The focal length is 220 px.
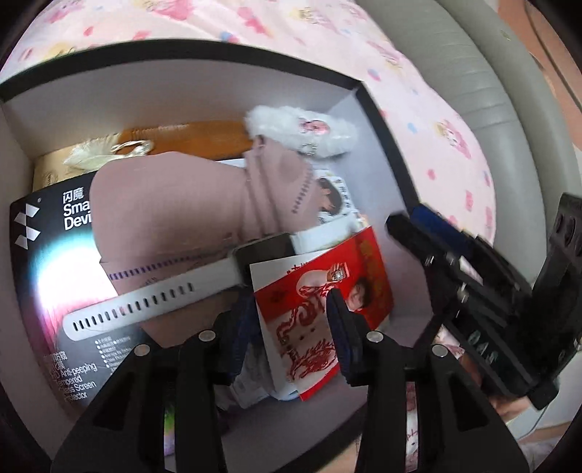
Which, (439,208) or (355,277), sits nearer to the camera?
(355,277)

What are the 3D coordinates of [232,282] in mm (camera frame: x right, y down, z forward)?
(-34, 26, 126)

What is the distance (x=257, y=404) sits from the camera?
127mm

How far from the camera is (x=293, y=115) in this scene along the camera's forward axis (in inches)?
6.83

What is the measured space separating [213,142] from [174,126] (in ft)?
0.128

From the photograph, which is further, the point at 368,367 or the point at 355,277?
the point at 355,277

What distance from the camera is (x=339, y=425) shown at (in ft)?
0.290

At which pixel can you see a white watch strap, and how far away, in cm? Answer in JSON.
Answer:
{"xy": [152, 302], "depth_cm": 10.1}

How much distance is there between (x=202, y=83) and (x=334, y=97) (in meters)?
0.129

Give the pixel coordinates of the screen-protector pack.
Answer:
(55,255)

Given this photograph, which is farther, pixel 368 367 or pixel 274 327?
pixel 274 327

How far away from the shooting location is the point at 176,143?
0.144 m

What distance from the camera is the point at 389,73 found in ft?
0.995

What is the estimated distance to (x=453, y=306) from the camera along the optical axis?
0.263 feet

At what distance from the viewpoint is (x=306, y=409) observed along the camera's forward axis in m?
0.112

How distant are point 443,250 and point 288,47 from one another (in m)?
0.318

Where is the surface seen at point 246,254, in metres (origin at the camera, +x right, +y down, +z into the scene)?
(-0.026, 0.010, 0.132)

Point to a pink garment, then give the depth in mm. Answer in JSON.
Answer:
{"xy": [170, 214], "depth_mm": 114}

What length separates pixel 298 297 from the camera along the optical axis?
138 mm

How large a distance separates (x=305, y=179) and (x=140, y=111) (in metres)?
0.135
